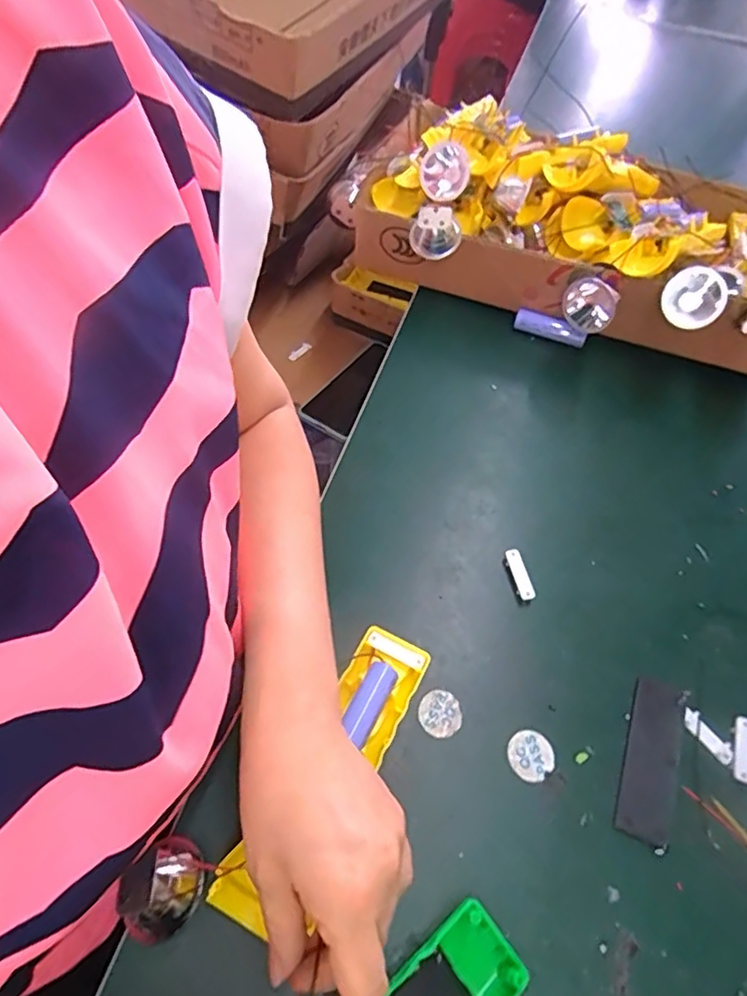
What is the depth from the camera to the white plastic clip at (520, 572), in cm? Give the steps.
Opposite edges: (509, 549), (529, 602)
Actual size across the line of sight ~ 3.9 cm
Apparent size = sqrt((529 - 509)**2 + (602 - 549)**2) = 57 px
Focal length ~ 590 px
Depth = focal length * actual size / apparent size = 590 * 3.9 / 57 = 40.4 cm
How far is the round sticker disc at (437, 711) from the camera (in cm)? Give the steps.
Opposite edges: (439, 689), (439, 739)
Actual size across the line of sight ~ 3.0 cm
Apparent size = 739 - 689 = 50 px
Depth = focal length * actual size / apparent size = 590 * 3.0 / 50 = 35.4 cm
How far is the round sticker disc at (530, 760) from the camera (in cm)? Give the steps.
Opposite edges: (530, 729), (530, 784)
Actual size across the line of sight ~ 3.2 cm
Apparent size = 784 - 729 = 55 px
Depth = focal length * actual size / apparent size = 590 * 3.2 / 55 = 34.3 cm
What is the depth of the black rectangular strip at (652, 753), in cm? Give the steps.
Opposite edges: (664, 683), (637, 840)
Actual size across the line of sight ~ 9.4 cm
Apparent size = sqrt((664 - 637)**2 + (840 - 683)**2) = 159 px
Depth = focal length * actual size / apparent size = 590 * 9.4 / 159 = 34.9 cm
